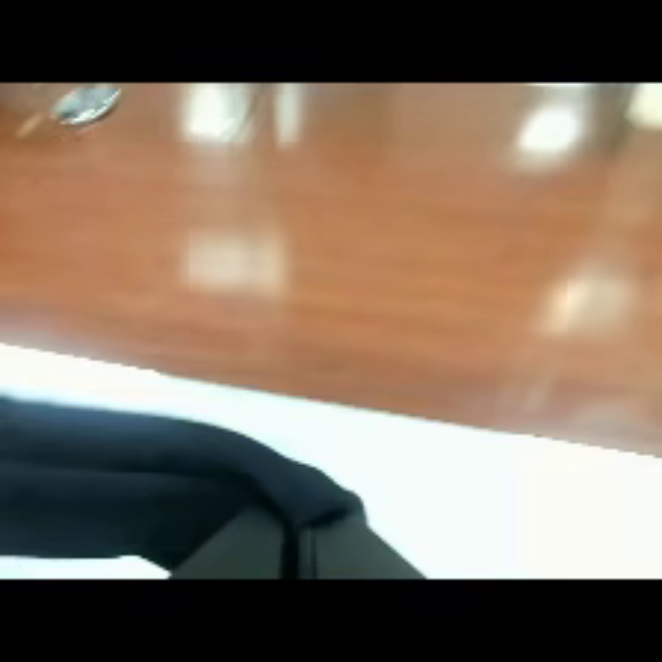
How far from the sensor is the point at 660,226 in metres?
1.09

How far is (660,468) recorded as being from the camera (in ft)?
2.36

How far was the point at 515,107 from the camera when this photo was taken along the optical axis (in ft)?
4.01
